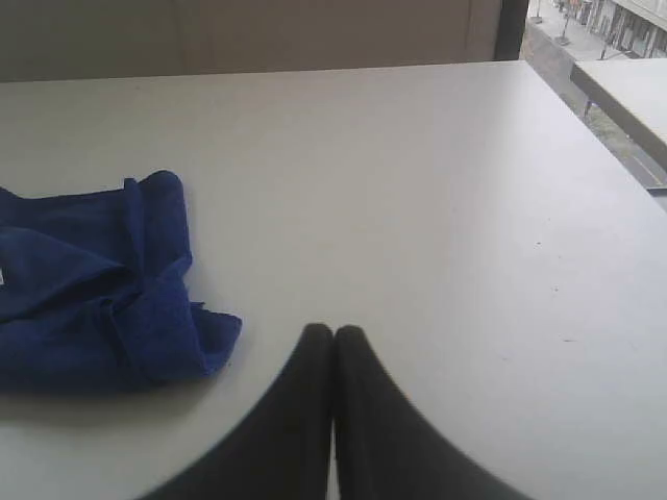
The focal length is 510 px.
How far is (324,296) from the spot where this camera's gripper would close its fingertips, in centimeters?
23.0

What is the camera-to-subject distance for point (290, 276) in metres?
0.37

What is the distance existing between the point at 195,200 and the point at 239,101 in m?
0.22

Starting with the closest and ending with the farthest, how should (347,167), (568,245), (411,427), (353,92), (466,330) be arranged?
(411,427) < (466,330) < (568,245) < (347,167) < (353,92)

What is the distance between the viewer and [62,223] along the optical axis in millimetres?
417

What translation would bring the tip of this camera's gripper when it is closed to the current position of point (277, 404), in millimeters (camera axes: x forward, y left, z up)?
(-39, 8, 4)

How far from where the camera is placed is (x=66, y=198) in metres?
0.45

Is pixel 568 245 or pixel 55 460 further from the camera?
pixel 568 245

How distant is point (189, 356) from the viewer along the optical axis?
0.938ft

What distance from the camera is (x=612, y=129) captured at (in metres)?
0.63

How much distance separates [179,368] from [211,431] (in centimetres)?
3.8

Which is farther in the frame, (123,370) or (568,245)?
(568,245)

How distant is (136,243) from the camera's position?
1.269 ft

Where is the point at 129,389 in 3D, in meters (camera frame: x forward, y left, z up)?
(0.289, 0.113, -0.090)

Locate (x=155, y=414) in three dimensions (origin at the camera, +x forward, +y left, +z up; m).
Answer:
(0.282, 0.096, -0.101)

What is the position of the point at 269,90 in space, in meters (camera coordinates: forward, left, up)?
(0.663, 0.081, 0.177)

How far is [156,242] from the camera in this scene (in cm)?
39.9

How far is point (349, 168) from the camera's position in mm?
488

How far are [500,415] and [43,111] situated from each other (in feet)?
2.05

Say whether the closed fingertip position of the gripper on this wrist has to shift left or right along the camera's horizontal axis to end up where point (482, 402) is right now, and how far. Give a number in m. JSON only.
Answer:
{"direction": "right", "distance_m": 0.081}

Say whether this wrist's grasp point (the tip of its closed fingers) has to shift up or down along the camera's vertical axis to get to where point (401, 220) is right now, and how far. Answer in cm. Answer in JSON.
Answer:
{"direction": "up", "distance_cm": 3.8}

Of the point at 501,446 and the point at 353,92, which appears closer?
the point at 501,446

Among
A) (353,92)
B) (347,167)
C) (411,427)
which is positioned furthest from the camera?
(353,92)

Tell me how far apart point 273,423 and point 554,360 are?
26.4 cm

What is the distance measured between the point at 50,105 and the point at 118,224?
33.8 centimetres

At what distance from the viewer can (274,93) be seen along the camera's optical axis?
65.2 cm
